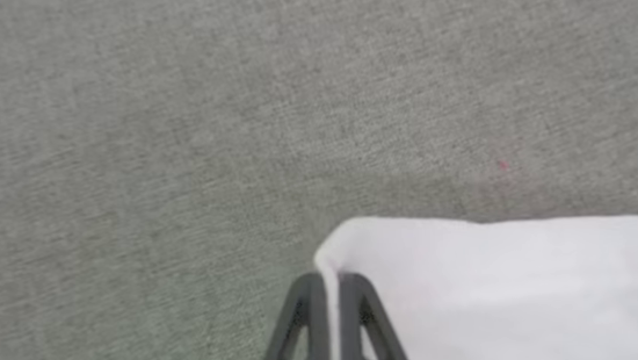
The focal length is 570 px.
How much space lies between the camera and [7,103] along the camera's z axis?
0.169 metres

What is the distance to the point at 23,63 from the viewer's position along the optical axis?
0.564 feet

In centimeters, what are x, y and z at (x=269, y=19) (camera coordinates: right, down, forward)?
(-1.4, -4.8, 17.1)

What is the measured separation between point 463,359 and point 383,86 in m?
0.078

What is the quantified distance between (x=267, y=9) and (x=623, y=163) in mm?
111

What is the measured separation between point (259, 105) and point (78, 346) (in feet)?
0.271

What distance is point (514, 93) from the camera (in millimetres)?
161

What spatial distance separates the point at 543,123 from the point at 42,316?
149 millimetres

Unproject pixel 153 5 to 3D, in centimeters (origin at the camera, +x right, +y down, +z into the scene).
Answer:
(-4.9, -5.2, 17.4)

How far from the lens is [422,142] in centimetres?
16.0

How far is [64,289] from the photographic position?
6.16 inches

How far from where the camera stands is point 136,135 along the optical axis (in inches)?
6.47

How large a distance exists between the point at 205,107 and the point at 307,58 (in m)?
0.033

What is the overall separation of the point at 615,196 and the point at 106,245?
0.141m

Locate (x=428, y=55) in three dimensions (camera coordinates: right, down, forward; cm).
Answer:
(3.2, -3.6, 16.5)

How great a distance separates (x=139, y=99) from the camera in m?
0.167

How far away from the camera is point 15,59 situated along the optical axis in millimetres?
172

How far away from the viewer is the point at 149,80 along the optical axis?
168mm
